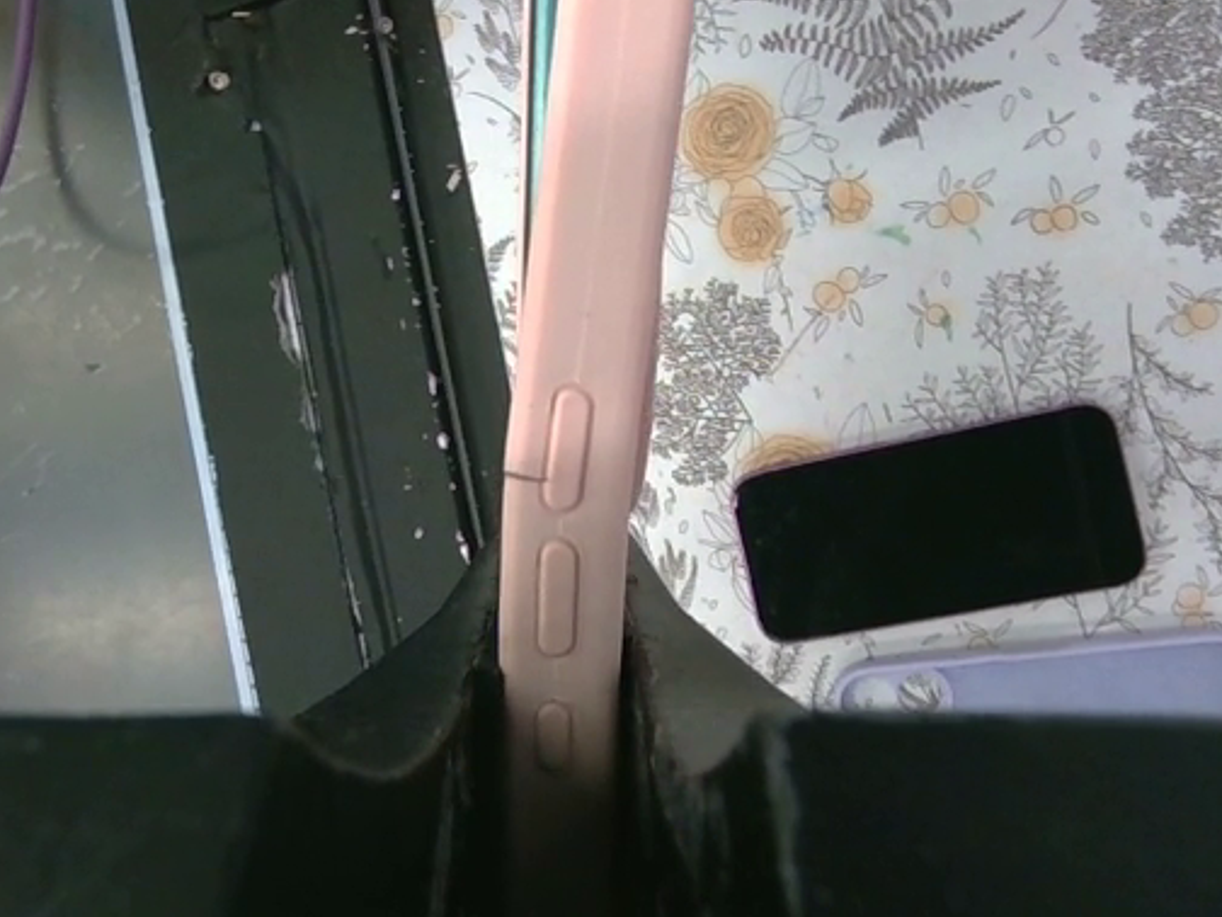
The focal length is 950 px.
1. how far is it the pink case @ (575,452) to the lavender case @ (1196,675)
about 36.3cm
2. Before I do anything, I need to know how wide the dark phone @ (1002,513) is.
about 6.8cm
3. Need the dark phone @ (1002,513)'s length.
about 14.5cm
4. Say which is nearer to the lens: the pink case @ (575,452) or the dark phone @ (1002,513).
the pink case
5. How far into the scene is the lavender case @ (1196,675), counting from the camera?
about 34.9cm
